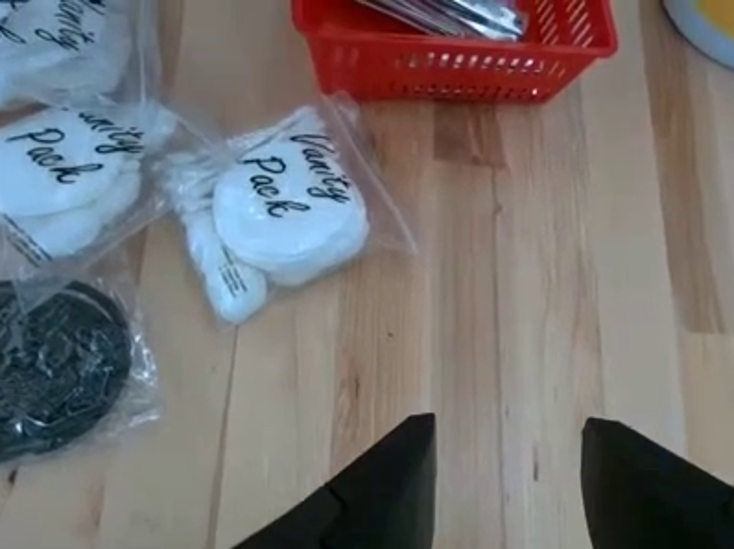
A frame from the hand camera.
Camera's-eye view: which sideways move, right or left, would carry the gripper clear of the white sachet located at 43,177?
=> Right.
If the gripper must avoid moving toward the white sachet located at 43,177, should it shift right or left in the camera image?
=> Right.
